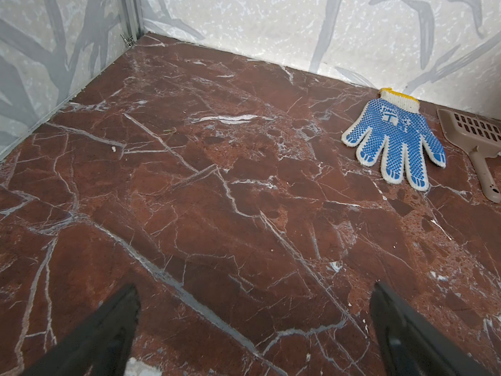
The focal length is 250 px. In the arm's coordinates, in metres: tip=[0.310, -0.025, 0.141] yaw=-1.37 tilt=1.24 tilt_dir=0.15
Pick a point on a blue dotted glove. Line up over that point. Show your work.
Blue dotted glove: at (390, 126)
Going straight down, the gripper lands at: (223, 355)
Gap right in the picture: about 0.251 m
Gap up in the picture: about 0.285 m
Picture right, in the arm's axes = (cos(yaw), sin(yaw)) = (cos(-1.37), sin(-1.37)) = (0.199, -0.980)
Picture up, in the arm's axes = (-sin(yaw), cos(yaw)) = (0.980, 0.199)
Move = gap right * picture right + gap up * picture up = 0.251 * (0.199, -0.980) + 0.285 * (0.980, 0.199) = (0.329, -0.189) m
Target = tip + move = (0.310, -0.025) + (0.329, -0.189) = (0.639, -0.214) m
Length of the move = sqrt(0.329^2 + (-0.189)^2) = 0.379 m
Lined up already (within 0.02 m)? 0.379 >= 0.02, so no
